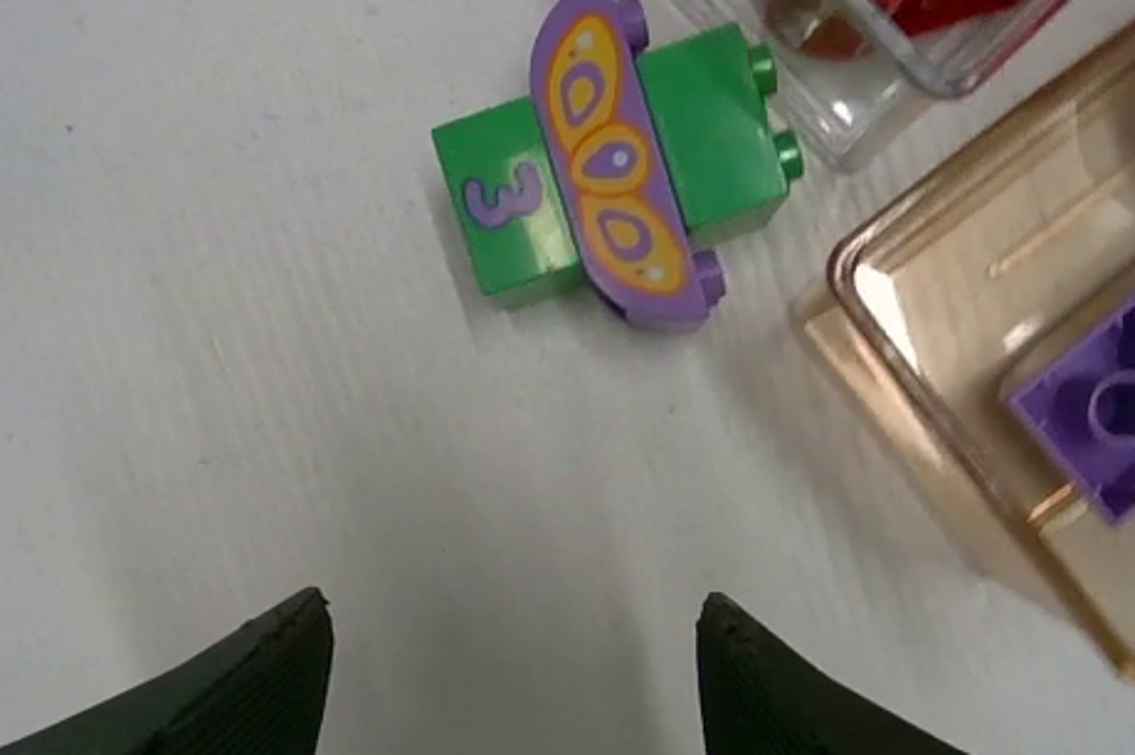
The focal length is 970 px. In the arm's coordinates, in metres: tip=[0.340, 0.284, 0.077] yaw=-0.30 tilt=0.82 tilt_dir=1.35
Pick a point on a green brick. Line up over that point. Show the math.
Green brick: at (731, 129)
Where the gripper would land: (544, 563)
Error right in the picture ≈ 0.035 m
Error up in the picture ≈ 0.081 m
Picture right, in the arm's axes = (cos(yaw), sin(yaw)) = (cos(-0.30), sin(-0.30)) = (0.955, -0.296)
Picture up, in the arm's axes = (-sin(yaw), cos(yaw)) = (0.296, 0.955)
Move = error right × picture right + error up × picture up = 0.035 × (0.955, -0.296) + 0.081 × (0.296, 0.955) = (0.057, 0.067) m
Target = tip + move = (0.340, 0.284) + (0.057, 0.067) = (0.397, 0.351) m
Distance to move = √(0.057² + 0.067²) = 0.088 m
Lined up before moving (within 0.02 m)? 0.088 ≥ 0.02, so no
